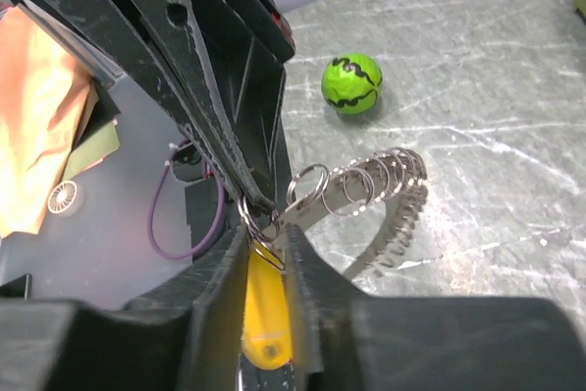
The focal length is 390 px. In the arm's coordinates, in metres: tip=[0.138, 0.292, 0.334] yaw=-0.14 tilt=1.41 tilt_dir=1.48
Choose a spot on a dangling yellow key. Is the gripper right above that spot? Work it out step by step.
Dangling yellow key: pixel (266, 340)
Going straight down, the gripper lands at: (272, 239)
Error right in the picture ≈ -0.008 m
Error up in the picture ≈ -0.035 m
Picture right, in the arm's axes = (cos(yaw), sin(yaw)) = (cos(-0.14), sin(-0.14)) = (0.990, -0.140)
Picture up, in the arm's axes = (-sin(yaw), cos(yaw)) = (0.140, 0.990)
Move = error right * picture right + error up * picture up = -0.008 * (0.990, -0.140) + (-0.035) * (0.140, 0.990) = (-0.013, -0.034) m
Target = tip + move = (0.138, 0.292) + (-0.013, -0.034) = (0.125, 0.258) m
Distance to move = sqrt((-0.013)^2 + (-0.034)^2) = 0.036 m
Lined up (within 0.02 m)? 0.036 >= 0.02, so no
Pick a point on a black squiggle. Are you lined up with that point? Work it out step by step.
Black squiggle: pixel (348, 65)
Going straight down, the gripper lands at: (272, 239)
Error right in the picture ≈ 0.018 m
Error up in the picture ≈ 0.324 m
Picture right, in the arm's axes = (cos(yaw), sin(yaw)) = (cos(-0.14), sin(-0.14)) = (0.990, -0.140)
Picture up, in the arm's axes = (-sin(yaw), cos(yaw)) = (0.140, 0.990)
Move = error right * picture right + error up * picture up = 0.018 * (0.990, -0.140) + 0.324 * (0.140, 0.990) = (0.063, 0.318) m
Target = tip + move = (0.138, 0.292) + (0.063, 0.318) = (0.201, 0.610) m
Distance to move = sqrt(0.063^2 + 0.318^2) = 0.324 m
Lined up (within 0.02 m)? 0.324 >= 0.02, so no
